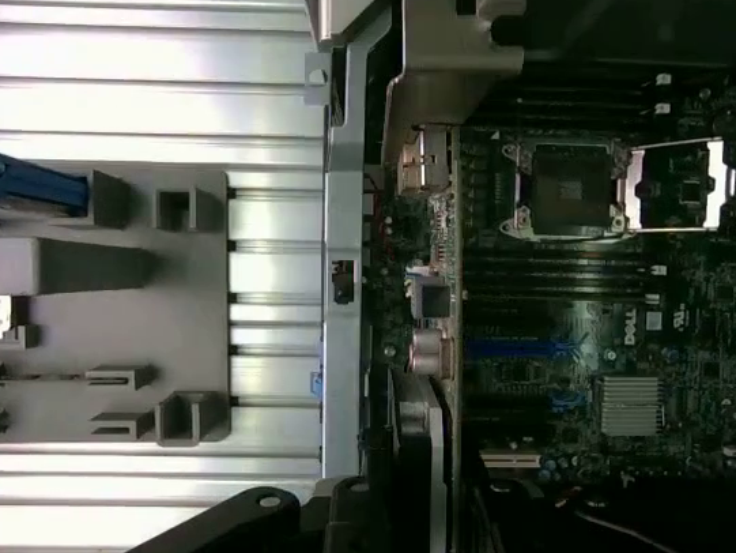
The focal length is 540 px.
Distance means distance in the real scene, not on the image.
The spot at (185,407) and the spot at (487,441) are 22.5 cm apart.
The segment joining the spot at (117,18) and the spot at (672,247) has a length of 44.9 cm.
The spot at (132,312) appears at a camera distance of 40.9 cm.
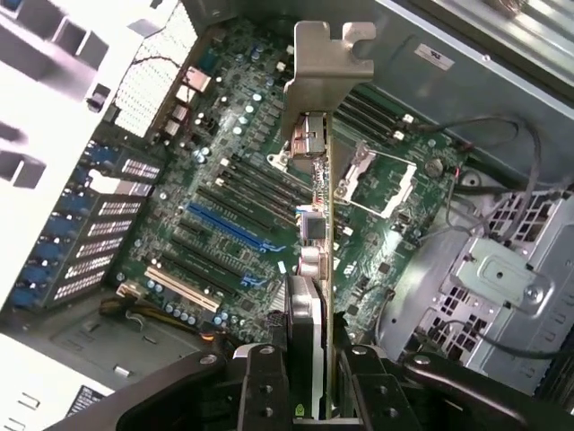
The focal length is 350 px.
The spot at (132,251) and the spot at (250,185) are 14.8 cm apart.
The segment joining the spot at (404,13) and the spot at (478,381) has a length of 23.5 cm.
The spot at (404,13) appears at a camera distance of 23.7 cm.
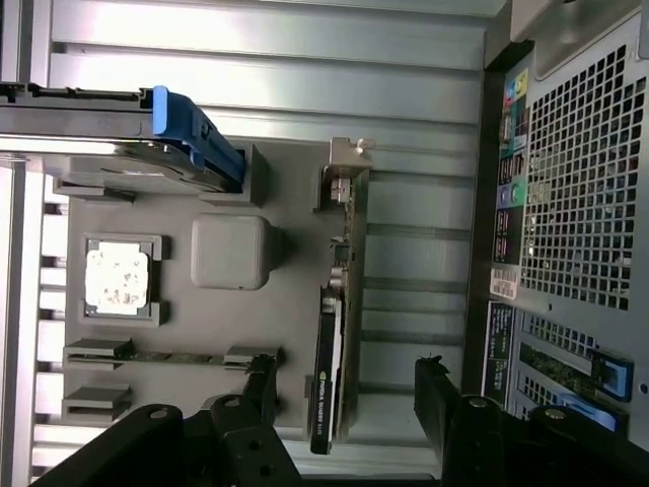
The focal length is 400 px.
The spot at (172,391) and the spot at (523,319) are 25.5 cm apart.
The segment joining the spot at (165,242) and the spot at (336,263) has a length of 13.7 cm.
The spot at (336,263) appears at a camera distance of 22.4 cm.
